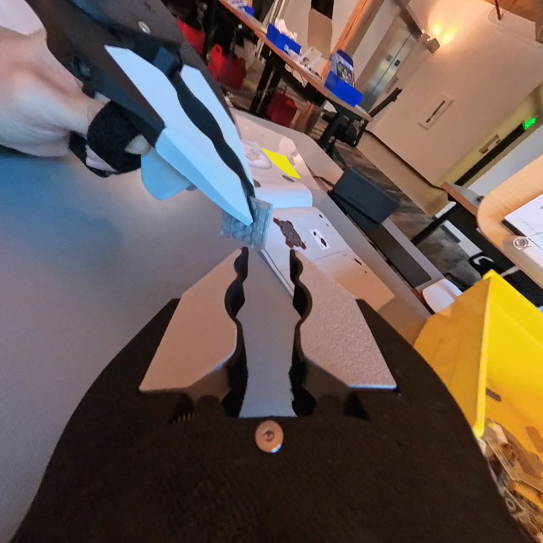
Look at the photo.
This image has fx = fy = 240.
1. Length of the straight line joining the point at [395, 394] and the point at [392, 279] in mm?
360
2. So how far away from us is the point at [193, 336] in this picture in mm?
78
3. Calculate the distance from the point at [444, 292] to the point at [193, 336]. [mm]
496
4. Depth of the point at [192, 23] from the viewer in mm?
3321
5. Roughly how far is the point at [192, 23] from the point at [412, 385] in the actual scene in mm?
4917
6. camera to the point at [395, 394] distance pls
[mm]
62
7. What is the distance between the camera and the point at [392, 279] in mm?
382
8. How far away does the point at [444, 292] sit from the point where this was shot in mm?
435
